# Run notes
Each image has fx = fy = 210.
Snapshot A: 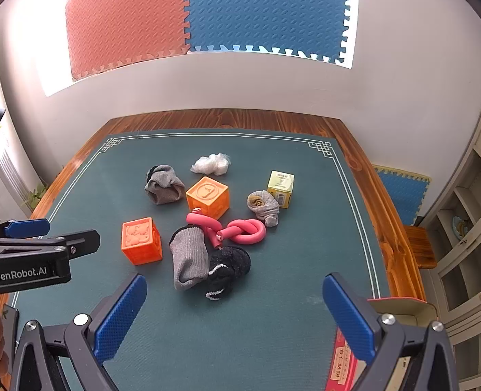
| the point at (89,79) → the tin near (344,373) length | 118.4 centimeters |
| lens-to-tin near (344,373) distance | 15.9 centimeters |
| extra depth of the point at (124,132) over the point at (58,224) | 29.2 centimeters |
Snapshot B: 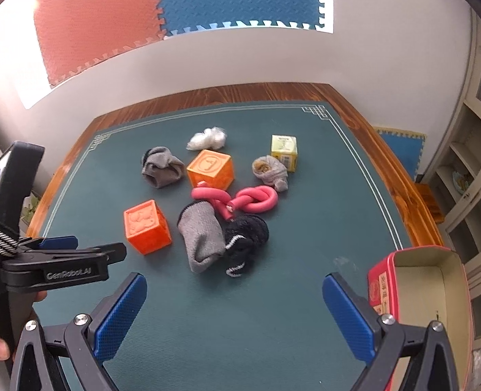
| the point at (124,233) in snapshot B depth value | 32.1 centimeters |
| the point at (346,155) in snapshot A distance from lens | 54.9 centimeters |
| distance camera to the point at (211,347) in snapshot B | 20.4 centimeters |
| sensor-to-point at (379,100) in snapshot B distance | 73.0 centimeters |
